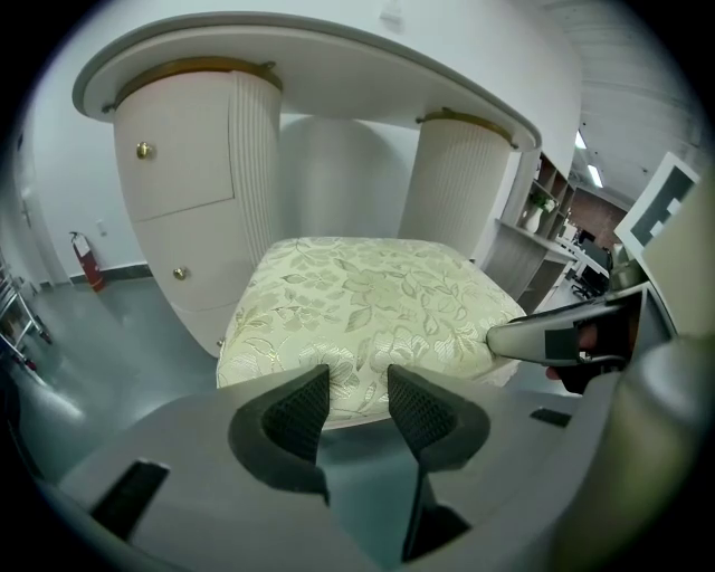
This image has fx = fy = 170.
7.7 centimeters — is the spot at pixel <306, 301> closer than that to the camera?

No.

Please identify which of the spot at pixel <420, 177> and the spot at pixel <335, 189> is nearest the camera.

The spot at pixel <420, 177>.

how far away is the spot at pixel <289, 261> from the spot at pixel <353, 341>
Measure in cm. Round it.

About 10 centimeters.

